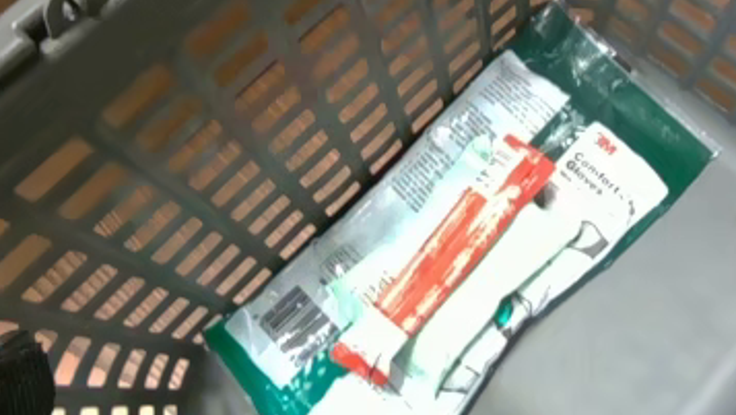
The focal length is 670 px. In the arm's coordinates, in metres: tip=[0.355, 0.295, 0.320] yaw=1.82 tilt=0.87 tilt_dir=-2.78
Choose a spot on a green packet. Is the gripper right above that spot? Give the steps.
Green packet: at (553, 104)
Where the gripper would land: (465, 404)
Offset right in the picture ≈ 0.057 m
Offset up in the picture ≈ 0.168 m
Picture right, in the arm's axes = (cos(yaw), sin(yaw)) = (cos(1.82), sin(1.82)) = (-0.247, 0.969)
Picture up, in the arm's axes = (-sin(yaw), cos(yaw)) = (-0.969, -0.247)
Move = offset right * picture right + offset up * picture up = 0.057 * (-0.247, 0.969) + 0.168 * (-0.969, -0.247) = (-0.177, 0.014) m
Target = tip + move = (0.355, 0.295) + (-0.177, 0.014) = (0.178, 0.309) m
Length of the move = sqrt((-0.177)^2 + 0.014^2) = 0.178 m
Lined up (within 0.02 m)? 0.178 >= 0.02, so no
